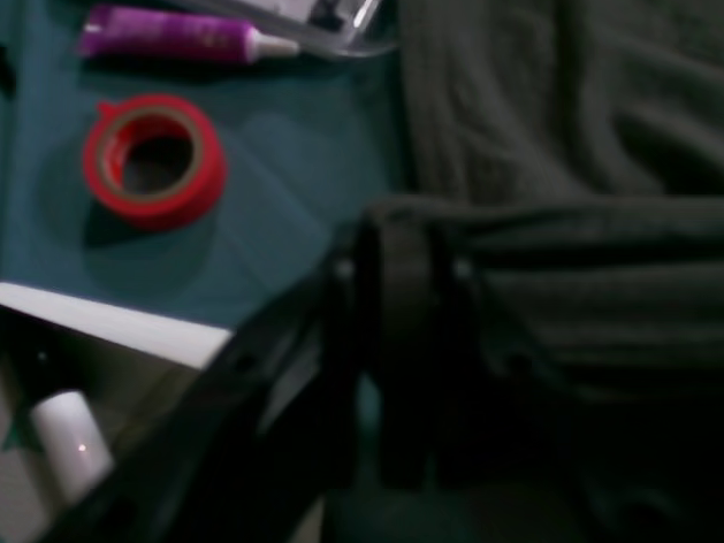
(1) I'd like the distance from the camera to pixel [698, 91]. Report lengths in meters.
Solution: 0.235
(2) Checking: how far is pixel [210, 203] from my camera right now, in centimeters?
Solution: 23.3
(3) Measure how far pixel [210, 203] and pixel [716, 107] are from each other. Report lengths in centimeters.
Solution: 19.1
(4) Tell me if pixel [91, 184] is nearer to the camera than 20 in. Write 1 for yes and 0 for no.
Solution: 1
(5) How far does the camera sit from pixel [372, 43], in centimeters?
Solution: 25.0
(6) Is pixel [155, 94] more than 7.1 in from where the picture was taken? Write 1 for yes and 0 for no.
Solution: 1
